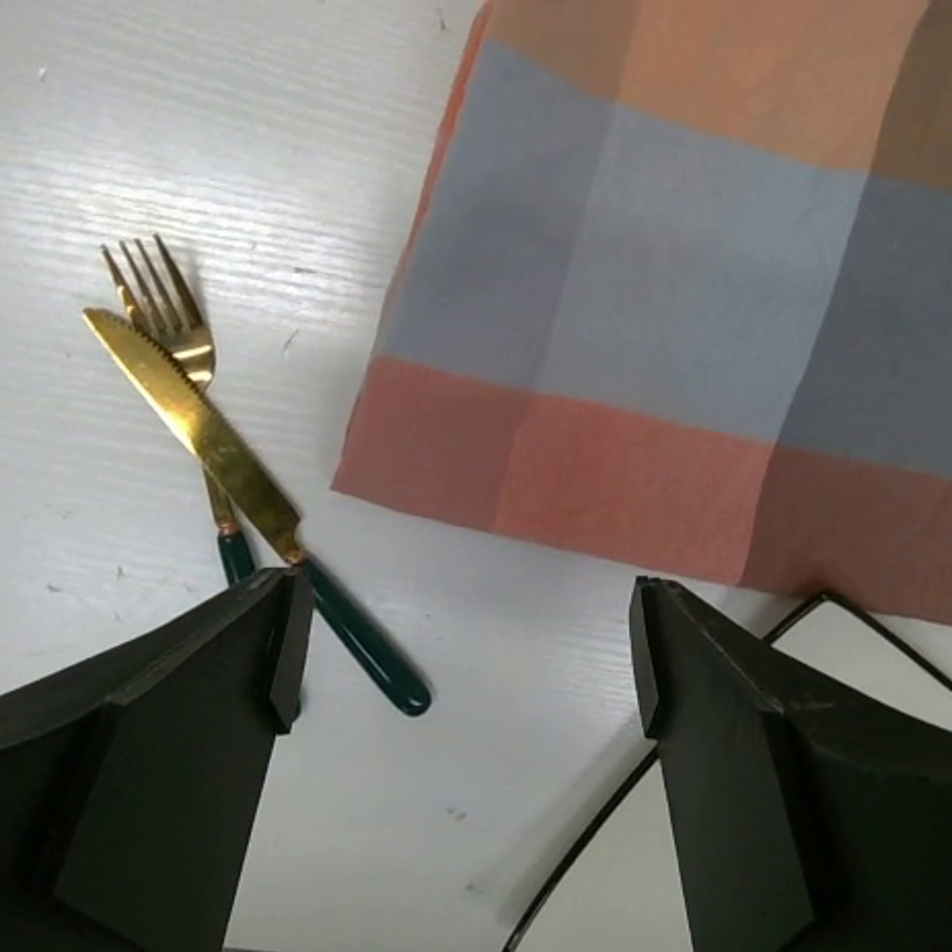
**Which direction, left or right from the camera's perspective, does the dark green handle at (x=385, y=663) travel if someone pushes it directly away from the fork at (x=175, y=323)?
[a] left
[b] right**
b

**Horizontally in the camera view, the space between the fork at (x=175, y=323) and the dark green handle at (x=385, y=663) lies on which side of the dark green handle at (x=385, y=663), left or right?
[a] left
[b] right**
a

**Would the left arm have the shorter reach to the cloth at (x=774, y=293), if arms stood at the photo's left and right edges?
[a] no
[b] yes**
a

